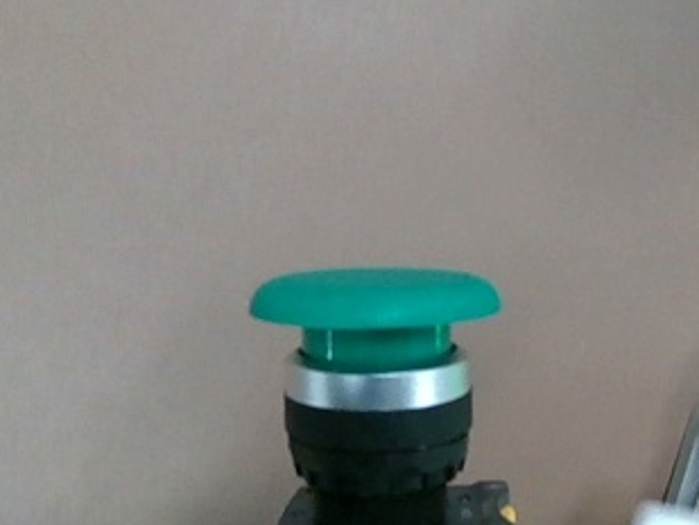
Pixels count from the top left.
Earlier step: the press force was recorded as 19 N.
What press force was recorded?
19 N

Of the button @ [374, 383] and point [568, 134], which has the smaller depth?
the button @ [374, 383]

What distance is there between the button @ [374, 383] and point [71, 451] (centimetres)?
26.3 cm

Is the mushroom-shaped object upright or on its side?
Upright

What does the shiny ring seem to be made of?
Metal

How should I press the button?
Push straight down on its centre

